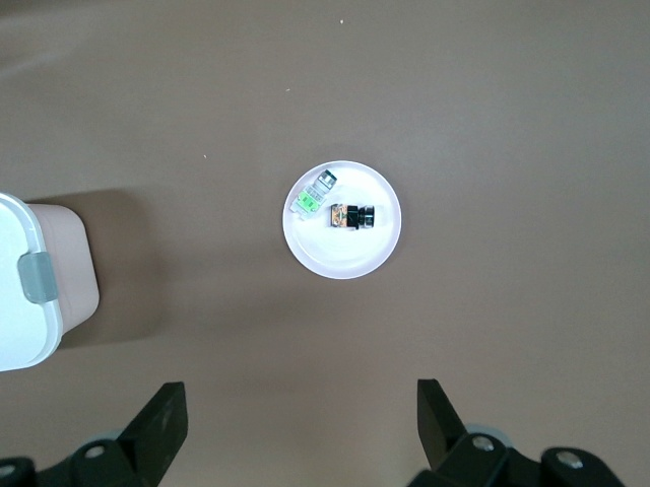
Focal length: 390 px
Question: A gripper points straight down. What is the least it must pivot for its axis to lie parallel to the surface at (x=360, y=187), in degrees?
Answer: 87

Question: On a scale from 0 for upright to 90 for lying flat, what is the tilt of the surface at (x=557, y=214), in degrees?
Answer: 90

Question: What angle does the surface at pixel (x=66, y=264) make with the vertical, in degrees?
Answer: 13

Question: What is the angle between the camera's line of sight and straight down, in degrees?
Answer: 8

